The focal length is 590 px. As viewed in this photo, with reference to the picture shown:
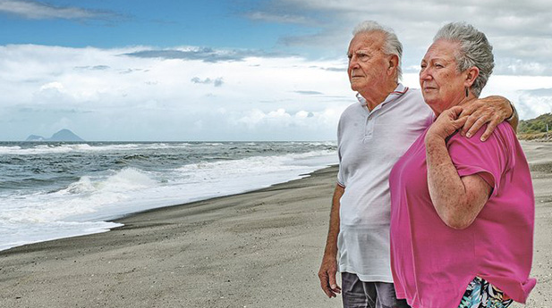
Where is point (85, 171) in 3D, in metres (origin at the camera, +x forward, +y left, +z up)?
(26.93, 8.78, -0.83)

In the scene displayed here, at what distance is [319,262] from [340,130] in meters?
3.54

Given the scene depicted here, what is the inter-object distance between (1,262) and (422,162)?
6.99 meters

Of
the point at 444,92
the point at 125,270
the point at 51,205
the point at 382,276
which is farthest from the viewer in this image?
the point at 51,205

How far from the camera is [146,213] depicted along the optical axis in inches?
467

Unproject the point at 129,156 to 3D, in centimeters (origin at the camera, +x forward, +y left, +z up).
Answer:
(4075, 1022, -19)

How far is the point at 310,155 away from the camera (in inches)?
1698

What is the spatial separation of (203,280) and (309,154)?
39.4 m

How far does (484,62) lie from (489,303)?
0.76 meters

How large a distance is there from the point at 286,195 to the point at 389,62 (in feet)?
36.1

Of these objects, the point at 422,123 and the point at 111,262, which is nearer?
the point at 422,123

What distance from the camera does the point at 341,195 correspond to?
9.30 ft

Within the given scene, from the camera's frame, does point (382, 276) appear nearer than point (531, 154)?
Yes

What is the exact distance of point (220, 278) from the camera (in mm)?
5675

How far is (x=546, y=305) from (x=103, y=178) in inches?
767

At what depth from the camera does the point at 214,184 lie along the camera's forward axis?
1899cm

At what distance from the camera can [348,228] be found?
8.08 ft

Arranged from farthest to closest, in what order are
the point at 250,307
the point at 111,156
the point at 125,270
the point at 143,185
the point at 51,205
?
the point at 111,156 > the point at 143,185 > the point at 51,205 > the point at 125,270 > the point at 250,307

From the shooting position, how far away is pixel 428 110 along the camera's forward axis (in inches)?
95.1

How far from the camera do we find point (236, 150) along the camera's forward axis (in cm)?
6025

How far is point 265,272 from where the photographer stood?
18.8 feet

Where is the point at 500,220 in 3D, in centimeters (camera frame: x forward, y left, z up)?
(174, -66, -19)

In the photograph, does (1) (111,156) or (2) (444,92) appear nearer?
(2) (444,92)
